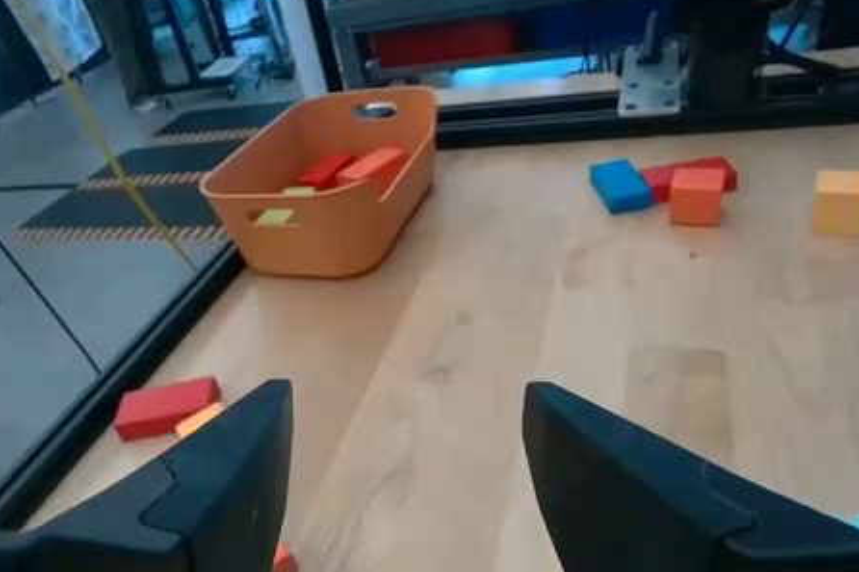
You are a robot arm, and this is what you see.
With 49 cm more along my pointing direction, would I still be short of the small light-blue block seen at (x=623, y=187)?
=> no
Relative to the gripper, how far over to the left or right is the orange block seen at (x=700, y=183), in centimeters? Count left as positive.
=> -21.8
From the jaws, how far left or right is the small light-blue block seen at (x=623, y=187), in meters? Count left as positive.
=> -0.186
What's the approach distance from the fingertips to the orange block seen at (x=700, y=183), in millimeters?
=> 320
